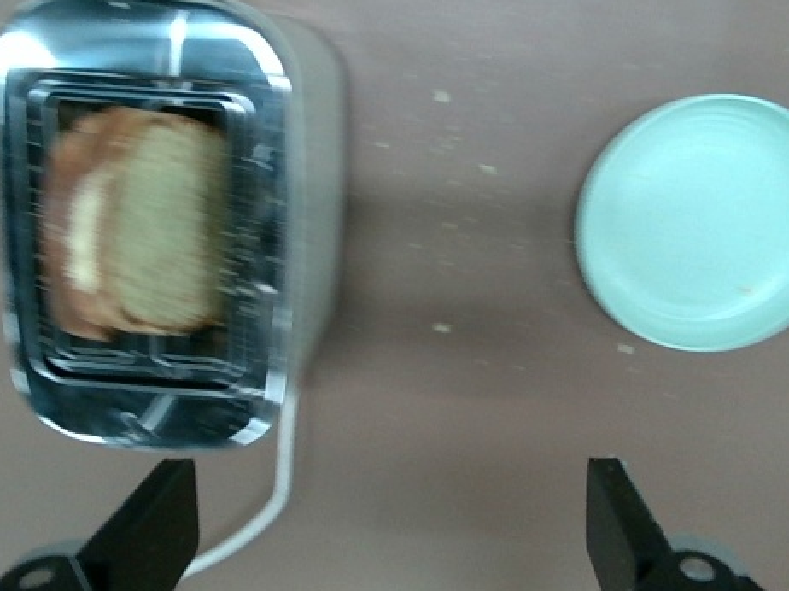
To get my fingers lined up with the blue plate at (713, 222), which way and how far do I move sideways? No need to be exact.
Looks like 225mm to the right.
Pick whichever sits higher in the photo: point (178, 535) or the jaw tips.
In the photo, the jaw tips appear higher than point (178, 535).
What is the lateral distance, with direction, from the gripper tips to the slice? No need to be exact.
Close to 124mm to the left.
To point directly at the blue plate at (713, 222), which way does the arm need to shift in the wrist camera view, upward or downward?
Nudge it up.
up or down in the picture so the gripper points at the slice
Up.
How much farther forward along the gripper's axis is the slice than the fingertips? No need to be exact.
132mm or so.
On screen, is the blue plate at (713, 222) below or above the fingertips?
In the frame, the blue plate at (713, 222) is above the fingertips.
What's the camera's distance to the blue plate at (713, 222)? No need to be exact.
Roughly 513mm from the viewpoint.
